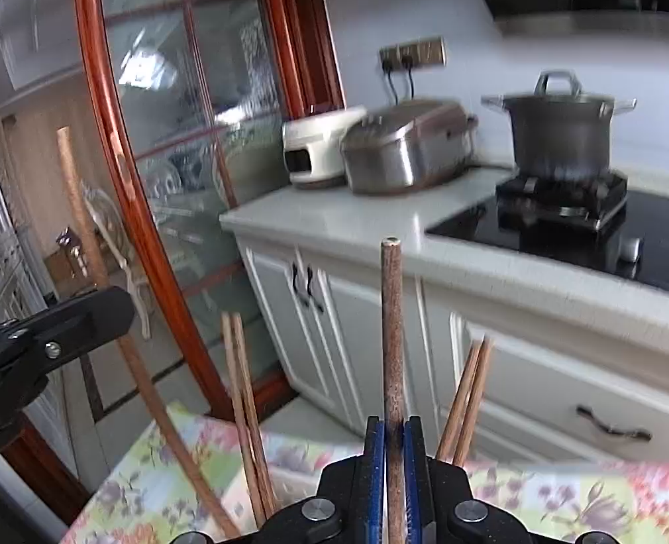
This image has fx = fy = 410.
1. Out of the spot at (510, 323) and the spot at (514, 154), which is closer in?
spot at (510, 323)
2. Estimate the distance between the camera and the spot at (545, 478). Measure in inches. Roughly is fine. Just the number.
13
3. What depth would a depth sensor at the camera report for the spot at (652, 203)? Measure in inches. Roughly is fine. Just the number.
25
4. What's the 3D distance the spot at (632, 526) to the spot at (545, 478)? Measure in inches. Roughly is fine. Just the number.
4
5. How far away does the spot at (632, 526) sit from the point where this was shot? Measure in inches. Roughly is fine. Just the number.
9
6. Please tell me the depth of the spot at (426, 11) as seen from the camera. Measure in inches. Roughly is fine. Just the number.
40
